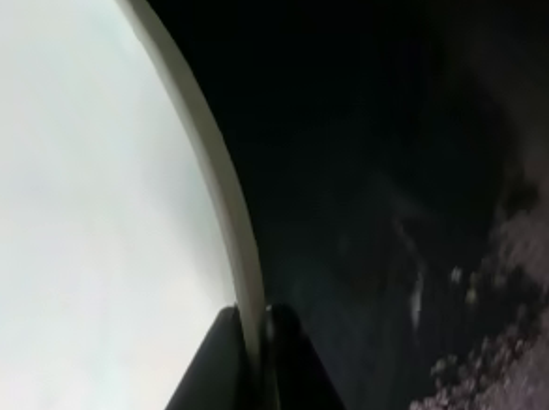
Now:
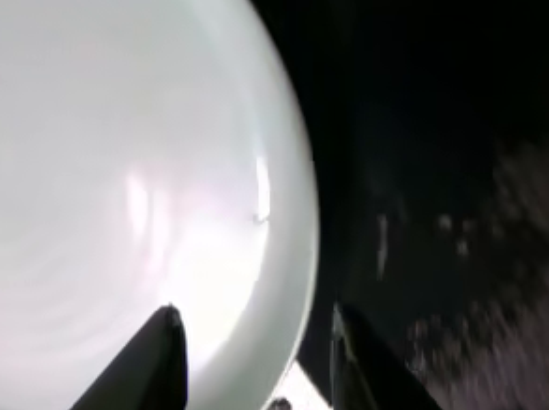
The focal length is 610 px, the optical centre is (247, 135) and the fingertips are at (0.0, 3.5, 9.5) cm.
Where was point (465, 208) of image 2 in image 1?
[472, 264]
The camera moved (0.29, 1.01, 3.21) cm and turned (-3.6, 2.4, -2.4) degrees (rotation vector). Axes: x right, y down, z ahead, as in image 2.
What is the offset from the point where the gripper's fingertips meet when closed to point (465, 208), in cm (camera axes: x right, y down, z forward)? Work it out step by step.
Same point in image 1: (472, 264)
Lens distortion: small
With the camera's turn undone = (472, 264) rotated by (3.6, -2.4, 2.4) degrees = (436, 231)
Disparity in x = 436 - 465 = -29 px
Pixels from centre = 436 - 247 = 189 px
Depth = (focal length * move right - pixels from centre * move ahead) / disparity = (610 * 0.29 - 189 * 3.21) / (-29) = (176.9 - 606.69) / (-29) = -429.79 / (-29) = 14.8 cm
Right of the camera = (x - centre x) * depth / focal length = (465 - 247) * 14.8 / 610 = 5.3 cm
Down from the camera = (y - centre y) * depth / focal length = (208 - 135) * 14.8 / 610 = 1.8 cm
Offset = (right, down, depth) - fingertips = (5.3, 1.8, 14.8) - (0.0, 3.5, 9.5) = (5.3, -1.7, 5.3) cm
If I closed now, would that point be between the fingertips? no
